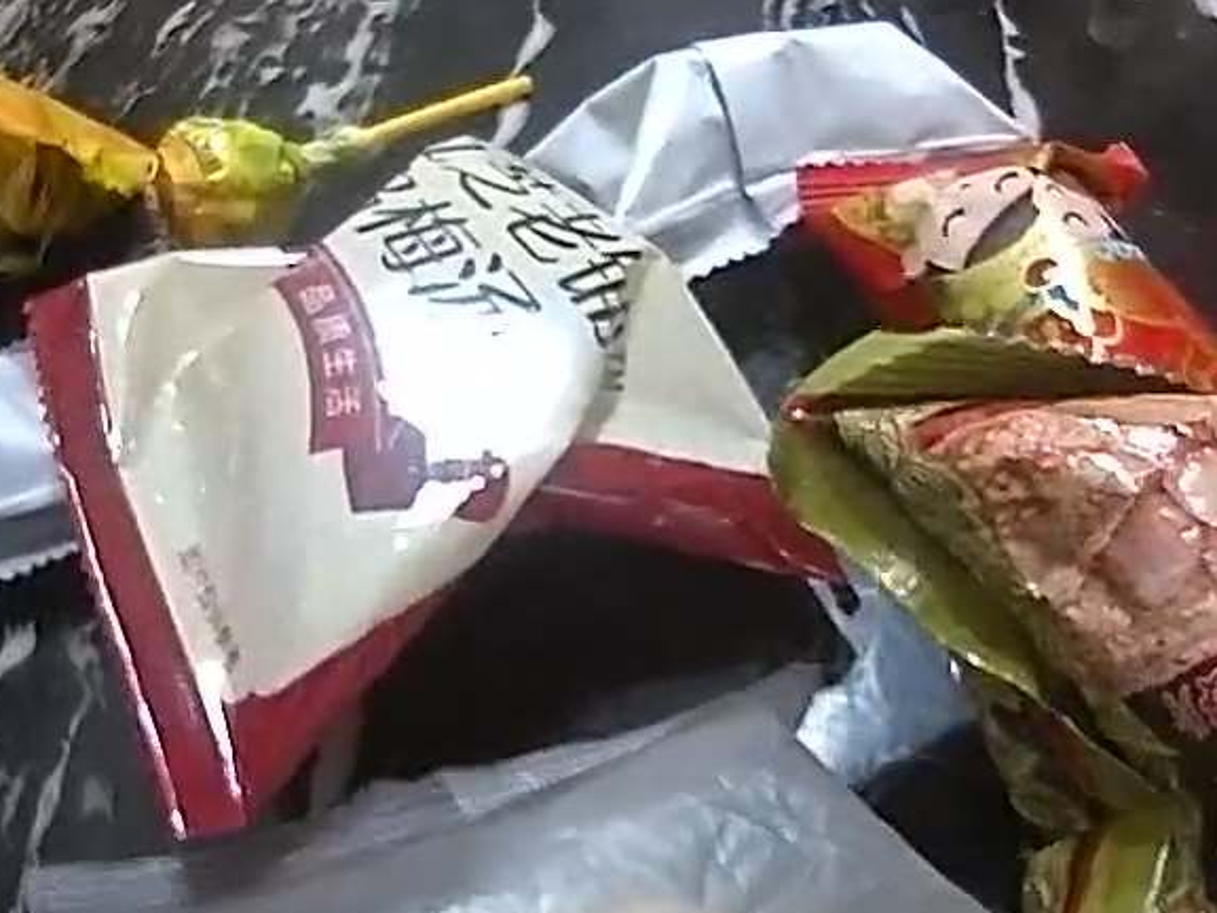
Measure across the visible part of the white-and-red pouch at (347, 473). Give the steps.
Physical size ≈ 7.8 cm
Edge pixels: (96, 580), (706, 321)
Size in pixels = sqrt((706 - 96)^2 + (580 - 321)^2) = 663 px
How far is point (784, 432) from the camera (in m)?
0.131
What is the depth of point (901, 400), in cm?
12.6
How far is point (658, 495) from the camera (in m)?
0.148
